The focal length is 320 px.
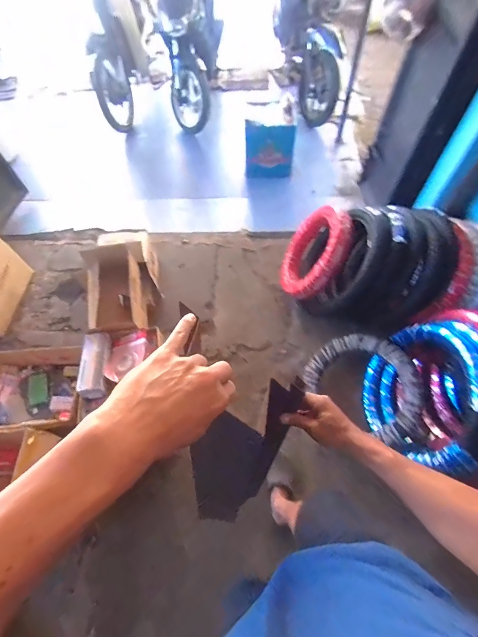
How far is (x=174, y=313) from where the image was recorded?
1867 mm

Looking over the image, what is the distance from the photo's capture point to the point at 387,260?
61.12 inches

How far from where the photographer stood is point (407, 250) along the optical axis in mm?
1409

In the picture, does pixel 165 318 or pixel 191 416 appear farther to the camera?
pixel 165 318

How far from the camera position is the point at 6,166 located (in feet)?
7.31

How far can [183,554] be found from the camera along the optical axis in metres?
1.29

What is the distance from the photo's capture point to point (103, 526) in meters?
1.36

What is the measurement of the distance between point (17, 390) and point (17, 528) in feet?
5.53

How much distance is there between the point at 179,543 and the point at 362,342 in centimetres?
115.1

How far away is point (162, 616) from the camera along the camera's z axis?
1.21 metres

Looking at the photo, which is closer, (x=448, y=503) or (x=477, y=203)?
(x=448, y=503)

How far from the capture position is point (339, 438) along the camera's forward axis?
1.660 ft

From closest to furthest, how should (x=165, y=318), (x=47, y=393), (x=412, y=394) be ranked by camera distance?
1. (x=412, y=394)
2. (x=47, y=393)
3. (x=165, y=318)

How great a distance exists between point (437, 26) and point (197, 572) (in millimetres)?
2407

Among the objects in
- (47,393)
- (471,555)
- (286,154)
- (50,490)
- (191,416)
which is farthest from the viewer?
(286,154)

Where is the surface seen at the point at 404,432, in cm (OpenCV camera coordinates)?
(64.1, 44.2, 122.2)

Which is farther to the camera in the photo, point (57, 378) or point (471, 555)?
point (57, 378)

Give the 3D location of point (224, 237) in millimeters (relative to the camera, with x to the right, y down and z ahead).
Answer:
(-96, -540, 2103)

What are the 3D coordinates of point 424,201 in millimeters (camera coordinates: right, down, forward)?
(951, -601, 1619)

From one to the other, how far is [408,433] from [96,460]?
4.275ft

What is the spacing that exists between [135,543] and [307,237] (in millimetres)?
1708

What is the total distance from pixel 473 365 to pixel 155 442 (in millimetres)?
1150

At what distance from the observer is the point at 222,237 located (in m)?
2.09
